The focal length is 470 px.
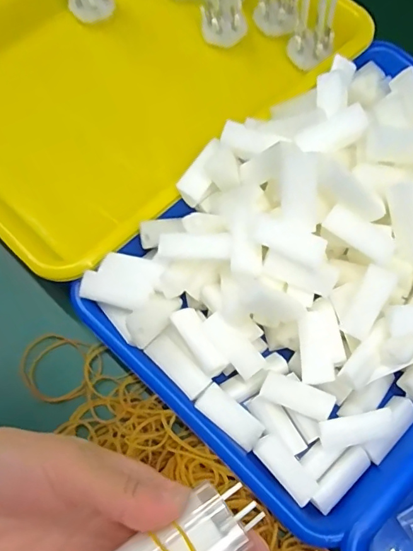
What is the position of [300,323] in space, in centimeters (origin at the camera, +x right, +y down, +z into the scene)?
(5.9, 3.1, 29.1)

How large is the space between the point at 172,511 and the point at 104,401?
14.7cm

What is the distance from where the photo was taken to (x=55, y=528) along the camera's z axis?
21.0cm

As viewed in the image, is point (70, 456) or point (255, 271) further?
point (255, 271)

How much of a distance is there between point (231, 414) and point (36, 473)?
12.7 cm

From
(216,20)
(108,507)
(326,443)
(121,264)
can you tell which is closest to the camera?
(108,507)

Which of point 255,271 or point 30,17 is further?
point 30,17

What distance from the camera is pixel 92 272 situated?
321 millimetres

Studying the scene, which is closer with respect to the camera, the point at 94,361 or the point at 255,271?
the point at 255,271

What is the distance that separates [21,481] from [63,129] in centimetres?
38.9

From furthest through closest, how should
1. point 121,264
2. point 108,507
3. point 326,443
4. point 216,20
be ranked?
point 216,20
point 121,264
point 326,443
point 108,507

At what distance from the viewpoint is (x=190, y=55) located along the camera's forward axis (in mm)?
493

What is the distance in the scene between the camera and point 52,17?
0.479 metres

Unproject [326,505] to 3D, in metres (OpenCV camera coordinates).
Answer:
(0.073, 0.141, 0.262)

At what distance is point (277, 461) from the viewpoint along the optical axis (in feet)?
0.879

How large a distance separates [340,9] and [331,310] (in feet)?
0.831

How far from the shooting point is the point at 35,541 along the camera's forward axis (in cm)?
20.8

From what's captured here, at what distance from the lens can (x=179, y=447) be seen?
0.276 metres

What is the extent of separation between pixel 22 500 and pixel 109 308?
13.9 centimetres

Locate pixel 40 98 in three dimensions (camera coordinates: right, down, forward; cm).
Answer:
(-14.8, -15.4, 49.4)

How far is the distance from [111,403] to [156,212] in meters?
0.134

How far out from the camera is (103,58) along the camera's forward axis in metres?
0.493

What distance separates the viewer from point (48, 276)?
32.9 centimetres
